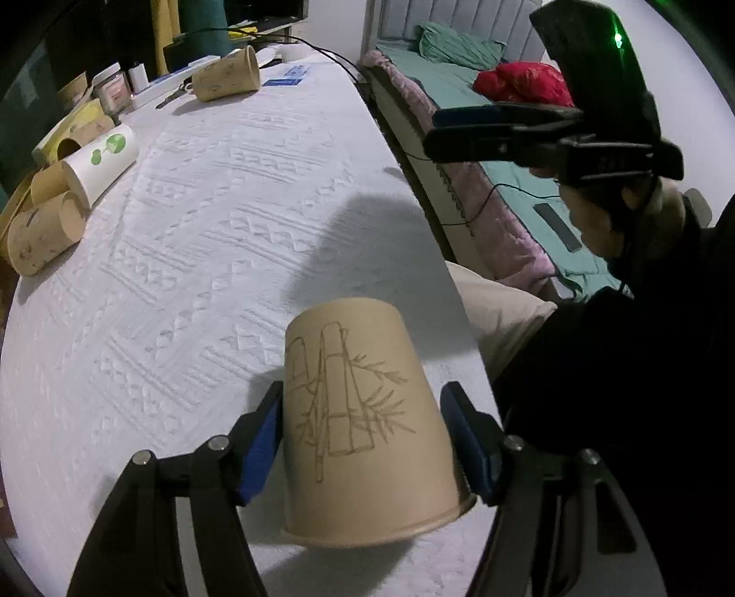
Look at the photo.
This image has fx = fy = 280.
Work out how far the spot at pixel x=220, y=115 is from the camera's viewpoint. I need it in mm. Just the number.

257

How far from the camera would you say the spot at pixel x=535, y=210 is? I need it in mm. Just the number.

542

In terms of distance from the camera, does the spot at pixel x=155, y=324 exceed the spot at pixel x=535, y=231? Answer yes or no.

No.

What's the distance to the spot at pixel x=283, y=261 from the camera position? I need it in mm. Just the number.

178

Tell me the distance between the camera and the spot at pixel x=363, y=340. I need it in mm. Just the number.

100

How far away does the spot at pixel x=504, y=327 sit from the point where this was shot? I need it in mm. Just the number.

311

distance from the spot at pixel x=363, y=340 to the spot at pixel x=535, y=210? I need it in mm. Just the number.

646

